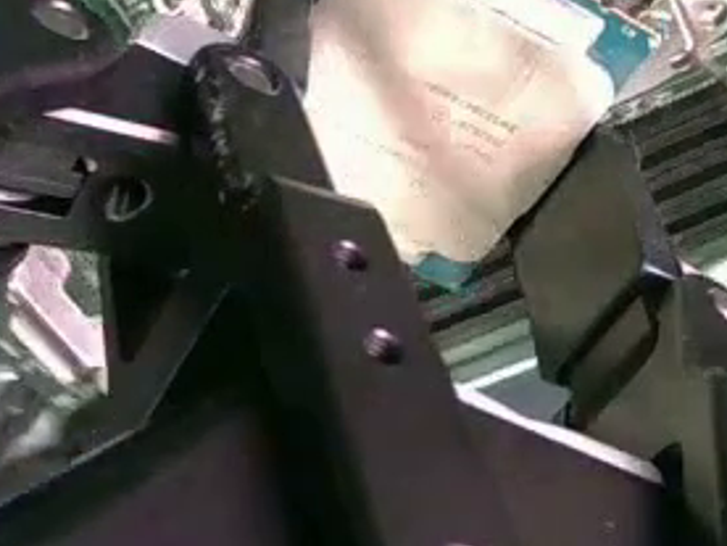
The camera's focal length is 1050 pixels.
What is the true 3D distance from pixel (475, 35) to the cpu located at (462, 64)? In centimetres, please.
0.5
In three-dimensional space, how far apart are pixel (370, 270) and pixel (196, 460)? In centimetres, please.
2.4
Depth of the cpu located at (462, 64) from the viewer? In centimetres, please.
14.2
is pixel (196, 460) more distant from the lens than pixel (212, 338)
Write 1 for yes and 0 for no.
0
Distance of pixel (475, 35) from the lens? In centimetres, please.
13.9
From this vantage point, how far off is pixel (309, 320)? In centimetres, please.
8.1
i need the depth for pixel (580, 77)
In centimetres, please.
14.3
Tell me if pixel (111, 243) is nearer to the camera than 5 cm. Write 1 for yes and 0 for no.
0
